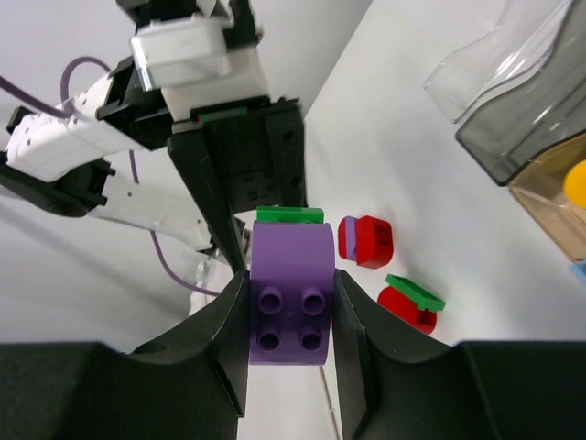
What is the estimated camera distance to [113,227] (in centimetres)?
105.1

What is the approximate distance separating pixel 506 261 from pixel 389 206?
183mm

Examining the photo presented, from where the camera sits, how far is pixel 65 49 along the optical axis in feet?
2.328

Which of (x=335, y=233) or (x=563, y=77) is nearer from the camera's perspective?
(x=563, y=77)

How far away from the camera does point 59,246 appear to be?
1.060 meters

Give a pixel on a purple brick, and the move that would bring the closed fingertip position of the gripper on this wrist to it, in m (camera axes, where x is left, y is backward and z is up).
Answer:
[288, 297], offset (0.001, 0.015, -0.005)

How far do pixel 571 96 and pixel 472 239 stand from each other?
0.497 ft

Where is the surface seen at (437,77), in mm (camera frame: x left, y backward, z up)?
(-177, -461, 189)

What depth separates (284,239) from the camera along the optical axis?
0.455 ft

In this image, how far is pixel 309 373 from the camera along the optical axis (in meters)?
0.543

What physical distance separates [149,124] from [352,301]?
0.861ft

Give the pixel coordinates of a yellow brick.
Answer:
[576, 183]

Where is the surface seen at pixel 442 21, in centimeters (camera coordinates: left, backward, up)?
(-19.5, -48.6, 27.6)

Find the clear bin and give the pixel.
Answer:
[494,64]

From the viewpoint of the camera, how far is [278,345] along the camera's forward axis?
0.442 feet

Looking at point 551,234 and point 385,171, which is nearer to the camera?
point 551,234

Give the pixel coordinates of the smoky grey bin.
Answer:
[531, 137]

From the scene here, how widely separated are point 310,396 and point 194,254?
68.6 cm

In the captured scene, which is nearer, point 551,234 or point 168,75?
point 168,75

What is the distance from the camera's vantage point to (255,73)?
0.203m

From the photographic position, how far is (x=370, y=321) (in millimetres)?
90
